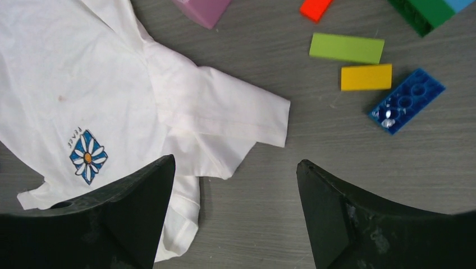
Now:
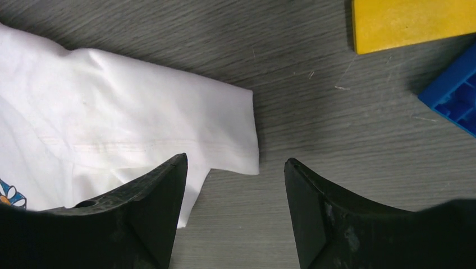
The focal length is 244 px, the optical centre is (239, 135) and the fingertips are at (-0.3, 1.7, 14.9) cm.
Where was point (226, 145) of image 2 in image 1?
[270, 128]
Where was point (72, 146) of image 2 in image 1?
[180, 115]
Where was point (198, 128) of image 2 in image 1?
[257, 118]
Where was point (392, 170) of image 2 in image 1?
[354, 153]
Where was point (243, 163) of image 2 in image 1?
[277, 139]
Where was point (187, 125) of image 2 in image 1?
[251, 115]
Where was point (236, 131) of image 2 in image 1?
[278, 121]
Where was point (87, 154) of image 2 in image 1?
[187, 121]
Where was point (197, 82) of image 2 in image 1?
[264, 93]
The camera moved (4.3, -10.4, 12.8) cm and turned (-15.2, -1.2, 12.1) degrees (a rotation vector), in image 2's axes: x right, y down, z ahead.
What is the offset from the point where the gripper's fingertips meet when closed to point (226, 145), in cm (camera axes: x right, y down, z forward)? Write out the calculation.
Same point in image 1: (270, 128)
Lens distortion: small
With the camera's turn undone = (270, 128) rotated by (15.2, 1.2, -12.1) degrees = (267, 54)
Shift in y = 54 − 145 = -91 px
Pixels from centre = 54 − 135 = -81 px
Depth = (focal length × move down − pixels from centre × move ahead) ÷ shift = (244 × (-10.4) − (-81) × 12.8) ÷ (-91) = (-2537.6 − (-1036.8)) ÷ (-91) = -1500.8 ÷ (-91) = 16.5 cm
Right of the camera = (x − centre x) × depth ÷ focal length = (226 − 239) × 16.5 ÷ 244 = -0.9 cm
Down from the camera = (y − centre y) × depth ÷ focal length = (145 − 135) × 16.5 ÷ 244 = 0.7 cm
From the fingertips = (right, down, depth) − fingertips = (-0.9, 0.7, 16.5) − (-0.3, 1.7, 14.9) = (-0.6, -1.0, 1.6) cm
Between the fingers? no
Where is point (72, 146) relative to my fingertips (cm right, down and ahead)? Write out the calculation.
Same point in image 1: (180, 115)
Lens distortion: small
With the camera's turn undone = (180, 115) rotated by (15.2, 1.2, -12.1) degrees = (172, 61)
Shift in x = 172 − 72 = 100 px
Pixels from centre = 172 − 239 = -67 px
Depth = (focal length × move right − pixels from centre × move ahead) ÷ shift = (244 × 4.3 − (-67) × 12.8) ÷ 100 = (1049.2 − (-857.6)) ÷ 100 = 1906.8 ÷ 100 = 19.1 cm
Right of the camera = (x − centre x) × depth ÷ focal length = (72 − 239) × 19.1 ÷ 244 = -13.1 cm
Down from the camera = (y − centre y) × depth ÷ focal length = (146 − 135) × 19.1 ÷ 244 = 0.9 cm
From the fingertips = (right, down, depth) − fingertips = (-13.1, 0.9, 19.1) − (-0.3, 1.7, 14.9) = (-12.8, -0.8, 4.2) cm
Between the fingers? no
